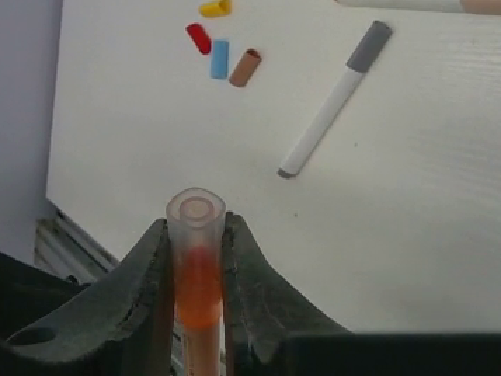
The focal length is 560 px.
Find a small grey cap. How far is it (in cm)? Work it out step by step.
Pixel: (378, 35)
Edge pixels: (355, 70), (385, 24)
Span in pixels = sqrt((385 - 355)^2 + (70 - 24)^2) = 55 px
Physical span ≈ 3.1 cm
Distance = focal length * physical span / span in pixels = 560 * 3.1 / 55 = 31.6 cm
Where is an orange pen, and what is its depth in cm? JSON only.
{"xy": [194, 211], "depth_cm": 13.3}
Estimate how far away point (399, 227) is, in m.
0.312
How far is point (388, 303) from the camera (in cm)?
31.9
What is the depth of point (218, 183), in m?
0.457
